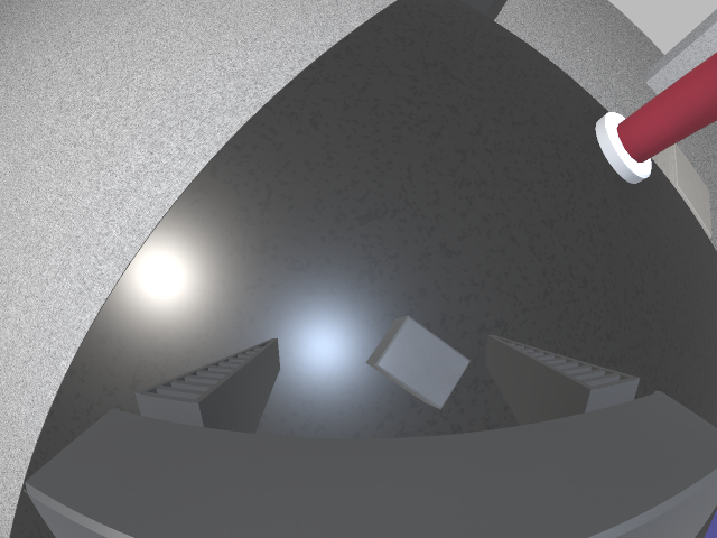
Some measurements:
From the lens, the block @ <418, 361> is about 0.178 m away.
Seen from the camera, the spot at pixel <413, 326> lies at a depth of 0.182 m.
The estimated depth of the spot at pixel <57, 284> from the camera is 0.783 m.
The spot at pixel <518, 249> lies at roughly 0.238 m from the camera.
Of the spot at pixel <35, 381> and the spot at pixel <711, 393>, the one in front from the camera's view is the spot at pixel <711, 393>.
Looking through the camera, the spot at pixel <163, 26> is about 1.061 m away.
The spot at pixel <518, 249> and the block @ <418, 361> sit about 0.127 m from each other.
